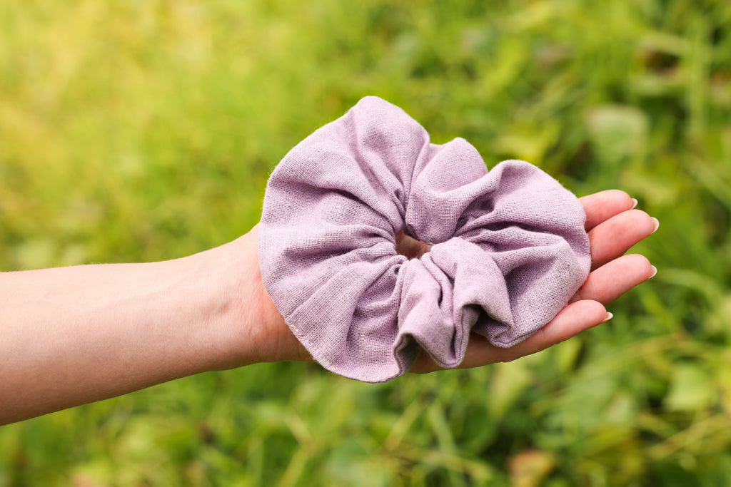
Would the lavender scrunchie at [437, 207] make it through a 6 cm-wide passage?
=> nope
